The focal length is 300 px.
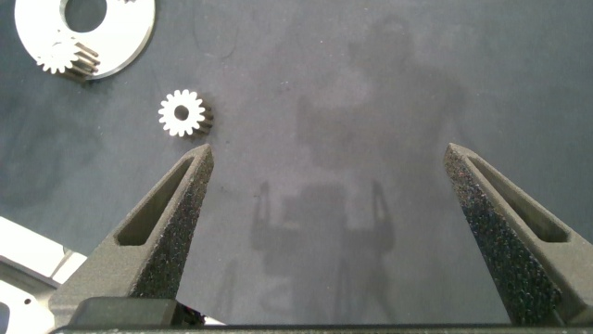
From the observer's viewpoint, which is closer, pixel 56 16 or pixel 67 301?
pixel 67 301

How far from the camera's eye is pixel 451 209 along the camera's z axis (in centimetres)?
27.7

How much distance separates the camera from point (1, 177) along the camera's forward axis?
30.2 cm

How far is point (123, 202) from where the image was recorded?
294mm

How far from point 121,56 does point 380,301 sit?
1.124 ft

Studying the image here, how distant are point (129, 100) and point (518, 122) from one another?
375 millimetres

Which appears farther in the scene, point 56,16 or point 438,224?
point 56,16

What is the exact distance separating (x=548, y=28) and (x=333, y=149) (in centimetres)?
23.1

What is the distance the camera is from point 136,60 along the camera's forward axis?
300 mm

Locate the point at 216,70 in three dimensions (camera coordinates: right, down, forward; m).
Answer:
(-0.083, -0.095, 0.295)

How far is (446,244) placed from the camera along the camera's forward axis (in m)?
0.28

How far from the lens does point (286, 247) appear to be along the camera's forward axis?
0.930 feet

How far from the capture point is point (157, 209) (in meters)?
0.09

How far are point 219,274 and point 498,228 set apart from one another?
0.25 m

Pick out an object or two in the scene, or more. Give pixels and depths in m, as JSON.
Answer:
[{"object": "smaller gear", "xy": [182, 113], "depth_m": 0.276}]

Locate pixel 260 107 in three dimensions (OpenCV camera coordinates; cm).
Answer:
(-3.9, -5.8, 29.1)

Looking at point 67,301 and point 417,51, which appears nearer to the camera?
point 67,301

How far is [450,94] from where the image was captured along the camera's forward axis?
282 mm
